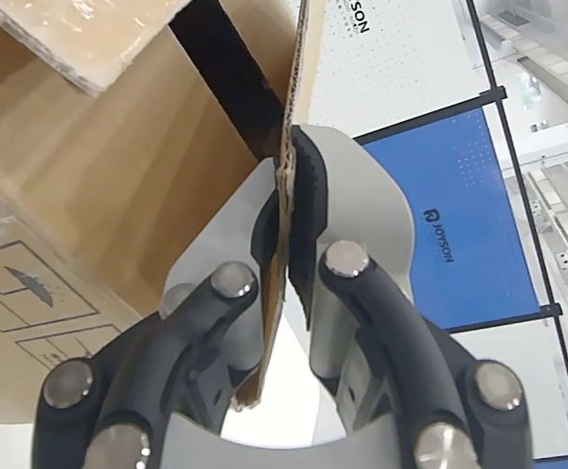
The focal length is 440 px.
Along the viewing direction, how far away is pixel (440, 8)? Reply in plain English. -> Approximately 6.7 ft.
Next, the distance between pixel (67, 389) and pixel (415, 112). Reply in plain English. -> My estimate is 8.3 ft.
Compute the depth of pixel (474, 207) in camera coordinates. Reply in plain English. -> Depth: 8.7 ft.
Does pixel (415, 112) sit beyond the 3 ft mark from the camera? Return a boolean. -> True
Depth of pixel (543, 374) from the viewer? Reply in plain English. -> The camera is 10.4 ft from pixel (543, 374).
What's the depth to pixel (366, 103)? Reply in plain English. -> Around 7.9 ft.
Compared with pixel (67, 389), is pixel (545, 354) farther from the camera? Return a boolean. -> True
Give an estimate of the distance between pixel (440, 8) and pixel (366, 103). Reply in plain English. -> About 2.1 ft, straight-line.
